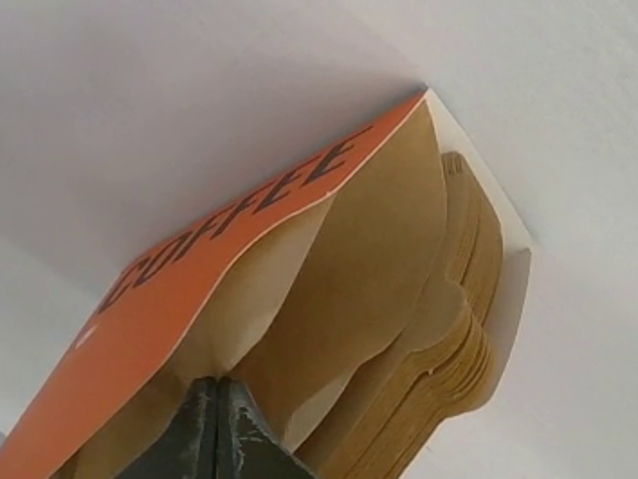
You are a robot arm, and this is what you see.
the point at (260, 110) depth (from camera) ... 0.189 m
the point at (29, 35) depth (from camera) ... 0.191 m
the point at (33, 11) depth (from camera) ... 0.187 m
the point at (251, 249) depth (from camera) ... 0.153 m
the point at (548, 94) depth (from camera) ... 0.170 m
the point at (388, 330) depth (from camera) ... 0.153 m
